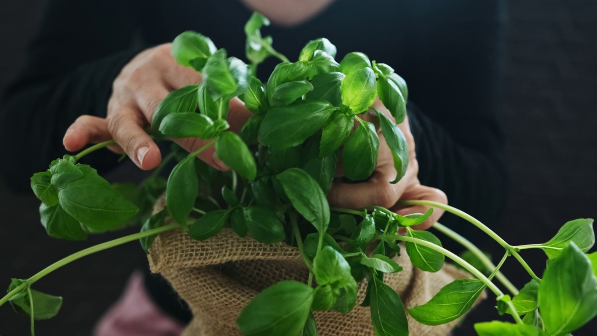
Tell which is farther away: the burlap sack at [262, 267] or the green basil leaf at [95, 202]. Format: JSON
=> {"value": "burlap sack"}
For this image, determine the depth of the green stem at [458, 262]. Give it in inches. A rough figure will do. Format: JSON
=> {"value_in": 16}
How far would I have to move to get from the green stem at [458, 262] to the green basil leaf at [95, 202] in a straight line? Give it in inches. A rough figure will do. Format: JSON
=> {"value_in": 8}
